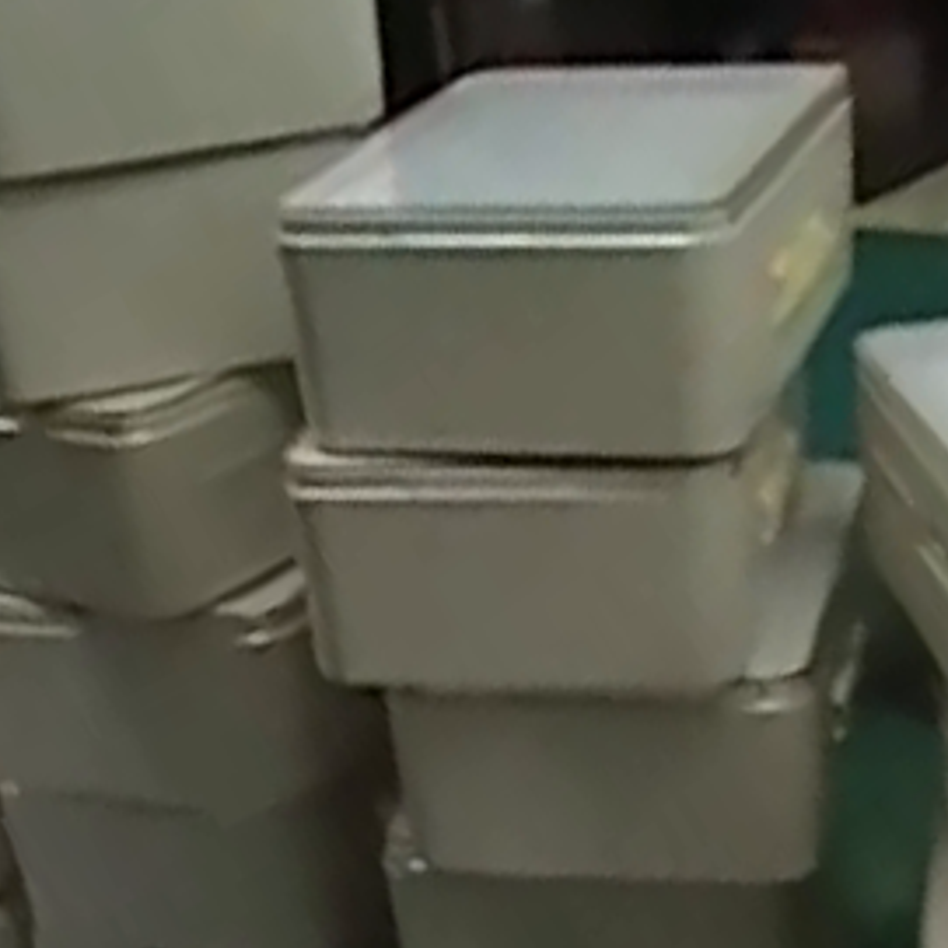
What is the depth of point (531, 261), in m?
0.516
